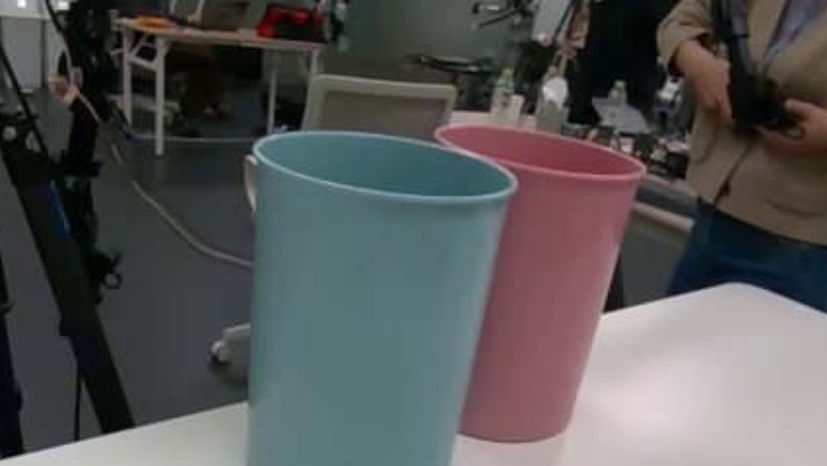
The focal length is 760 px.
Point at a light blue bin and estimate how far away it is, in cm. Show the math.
Location: (367, 317)
Endpoints: (253, 325), (478, 328)
Span in the image = √((478 − 253)² + (328 − 325)²) = 225 px
True span ≈ 12.8 cm
Depth = focal length × true span / span in the image = 760 × 12.8 / 225 = 43.2 cm
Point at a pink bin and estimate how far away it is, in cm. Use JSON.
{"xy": [554, 276], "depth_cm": 50.5}
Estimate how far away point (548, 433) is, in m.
0.586
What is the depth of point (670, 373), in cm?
74.4
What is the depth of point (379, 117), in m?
1.470
